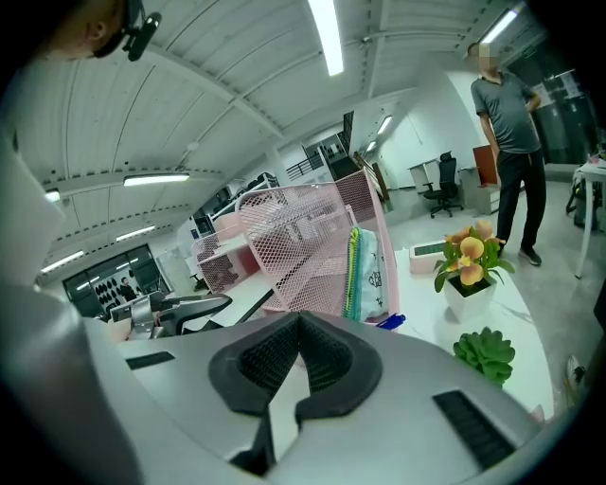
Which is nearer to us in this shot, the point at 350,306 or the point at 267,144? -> the point at 350,306
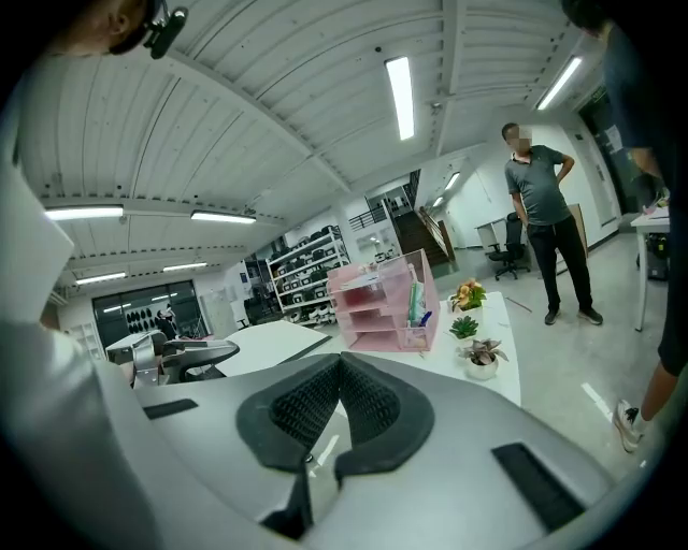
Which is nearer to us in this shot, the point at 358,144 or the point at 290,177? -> the point at 358,144
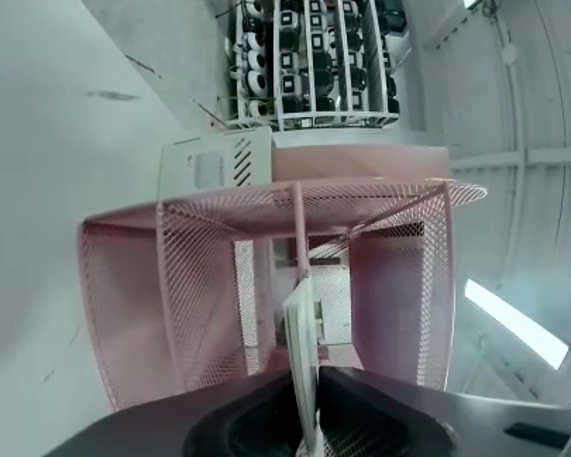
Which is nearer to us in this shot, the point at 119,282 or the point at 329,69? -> the point at 119,282
